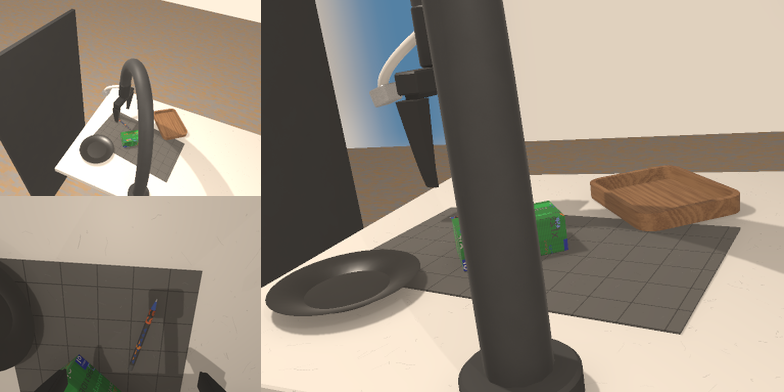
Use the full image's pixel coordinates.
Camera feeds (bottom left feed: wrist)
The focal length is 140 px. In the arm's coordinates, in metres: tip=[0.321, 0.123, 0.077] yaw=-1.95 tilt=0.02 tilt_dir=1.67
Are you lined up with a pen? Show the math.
Pen: at (142, 336)
Spot straight below the gripper: (135, 331)
Gap right in the picture: about 0.009 m
Gap up in the picture: about -0.002 m
Picture right, in the arm's axes = (cos(yaw), sin(yaw)) = (cos(-1.95), sin(-1.95)) = (-0.370, -0.929)
Picture up, in the arm's axes = (-sin(yaw), cos(yaw)) = (0.929, -0.370)
Move = gap right * picture right + gap up * picture up = 0.009 * (-0.370, -0.929) + (-0.002) * (0.929, -0.370) = (-0.005, -0.008) m
Target = tip + move = (0.321, 0.123) + (-0.005, -0.008) = (0.316, 0.115) m
Length of the move = sqrt((-0.005)^2 + (-0.008)^2) = 0.009 m
Lined up (within 0.02 m)? 0.009 < 0.02, so yes
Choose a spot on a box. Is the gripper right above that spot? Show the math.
Box: at (90, 390)
Spot straight below the gripper: (135, 331)
Gap right in the picture: about -0.052 m
Gap up in the picture: about -0.064 m
Picture right, in the arm's axes = (cos(yaw), sin(yaw)) = (cos(-1.95), sin(-1.95)) = (-0.370, -0.929)
Picture up, in the arm's axes = (-sin(yaw), cos(yaw)) = (0.929, -0.370)
Move = gap right * picture right + gap up * picture up = -0.052 * (-0.370, -0.929) + (-0.064) * (0.929, -0.370) = (-0.040, 0.072) m
Target = tip + move = (0.321, 0.123) + (-0.040, 0.072) = (0.281, 0.195) m
Length of the move = sqrt((-0.040)^2 + 0.072^2) = 0.082 m
Lined up (within 0.02 m)? 0.082 >= 0.02, so no
